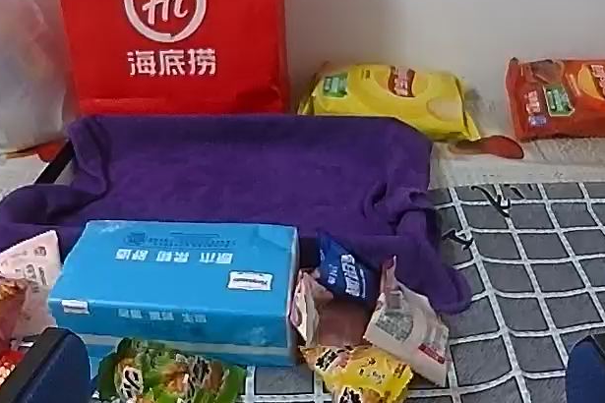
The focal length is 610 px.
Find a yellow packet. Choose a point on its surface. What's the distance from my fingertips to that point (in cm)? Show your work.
Where the fingertips would meet: pixel (334, 335), depth ~ 12.9 cm
Yellow packet: pixel (427, 99), depth ~ 64.5 cm
Forward = object depth - fingertip depth = 64.5 - 12.9 = 51.6 cm
Right of the fingertips ~ 10.4 cm
Down from the fingertips ~ -11.0 cm
Straight-line distance = sqrt(forward**2 + right**2 + down**2) = sqrt(51.6**2 + 10.4**2 + (-11.0)**2) = 53.8 cm
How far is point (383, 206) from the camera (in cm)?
51.3
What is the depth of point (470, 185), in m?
0.56
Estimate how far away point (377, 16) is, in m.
0.69
